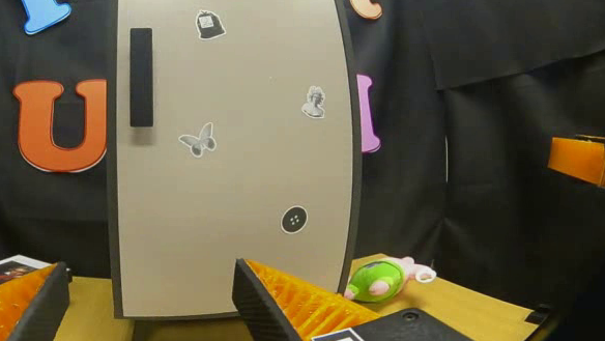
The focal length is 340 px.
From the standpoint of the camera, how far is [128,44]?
37.6 centimetres

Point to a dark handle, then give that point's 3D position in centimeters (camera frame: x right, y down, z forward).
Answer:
[141, 77], at (-21.0, -14.1, 38.5)

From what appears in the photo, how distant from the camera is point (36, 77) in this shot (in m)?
0.66

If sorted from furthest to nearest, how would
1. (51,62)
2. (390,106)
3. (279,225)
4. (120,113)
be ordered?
(390,106) → (51,62) → (279,225) → (120,113)

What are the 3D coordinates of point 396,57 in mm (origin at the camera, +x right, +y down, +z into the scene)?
(386, -440, 1165)

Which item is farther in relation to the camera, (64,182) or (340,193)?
(64,182)

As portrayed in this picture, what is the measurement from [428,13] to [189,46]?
113.8cm

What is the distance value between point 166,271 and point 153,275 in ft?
0.07

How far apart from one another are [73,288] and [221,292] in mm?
488

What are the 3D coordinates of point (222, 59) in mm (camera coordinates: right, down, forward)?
(-107, -177, 433)

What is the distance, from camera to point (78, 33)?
719 millimetres

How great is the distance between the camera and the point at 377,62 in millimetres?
1117

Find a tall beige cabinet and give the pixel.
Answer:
(228, 108)

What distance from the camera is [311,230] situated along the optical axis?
0.52 metres

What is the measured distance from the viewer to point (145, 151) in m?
0.40

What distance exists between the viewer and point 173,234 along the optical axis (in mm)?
433

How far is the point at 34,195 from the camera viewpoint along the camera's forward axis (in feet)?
2.22

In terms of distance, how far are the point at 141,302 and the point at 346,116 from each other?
44.4 centimetres

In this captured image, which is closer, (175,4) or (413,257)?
(175,4)
